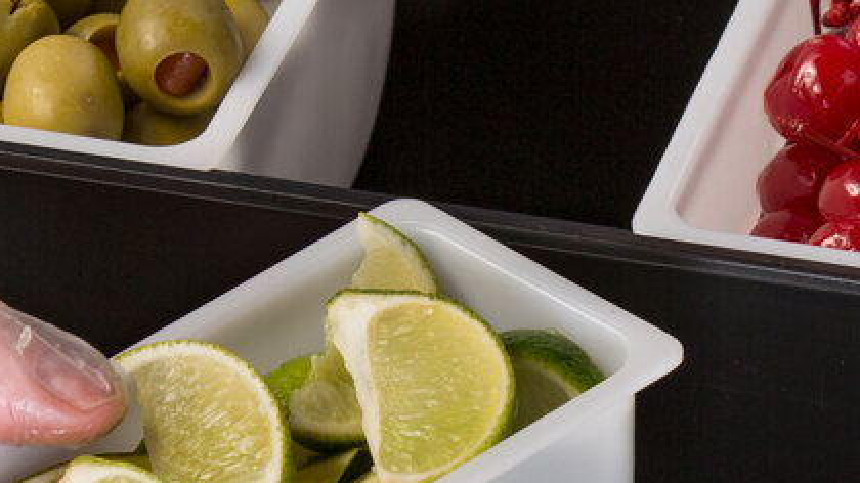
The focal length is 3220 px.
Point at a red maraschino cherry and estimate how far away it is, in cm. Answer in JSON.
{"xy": [793, 174], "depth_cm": 66.8}
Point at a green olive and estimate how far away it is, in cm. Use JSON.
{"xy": [179, 44], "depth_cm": 69.6}
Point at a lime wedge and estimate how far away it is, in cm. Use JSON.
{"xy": [216, 443], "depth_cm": 57.3}
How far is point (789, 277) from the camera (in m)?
0.61
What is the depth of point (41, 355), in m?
0.58
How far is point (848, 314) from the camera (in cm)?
61.3
